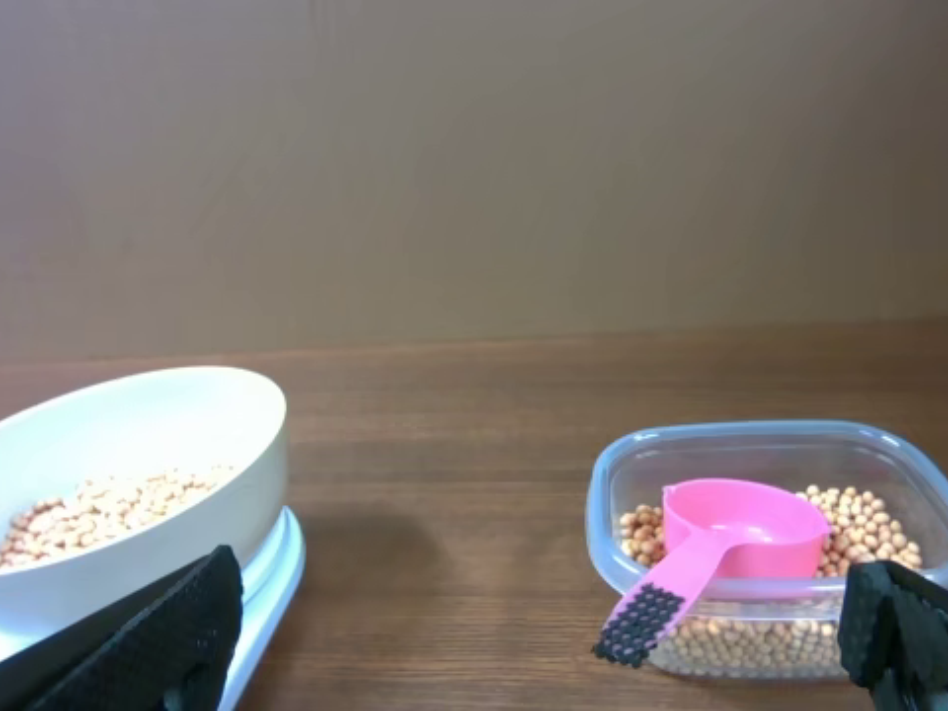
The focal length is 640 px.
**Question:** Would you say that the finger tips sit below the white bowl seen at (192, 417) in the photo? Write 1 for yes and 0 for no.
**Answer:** 1

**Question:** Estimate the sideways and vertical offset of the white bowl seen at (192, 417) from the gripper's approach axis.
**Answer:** left 0.216 meters / down 0.120 meters

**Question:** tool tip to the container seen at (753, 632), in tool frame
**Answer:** right 0.080 meters / down 0.137 meters / forward 0.116 meters

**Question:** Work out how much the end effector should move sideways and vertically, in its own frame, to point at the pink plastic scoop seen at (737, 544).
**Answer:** right 0.075 meters / down 0.108 meters

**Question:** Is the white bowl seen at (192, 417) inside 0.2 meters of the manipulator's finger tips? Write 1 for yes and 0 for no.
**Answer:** 0

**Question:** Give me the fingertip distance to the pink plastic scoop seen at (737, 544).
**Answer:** about 0.187 meters

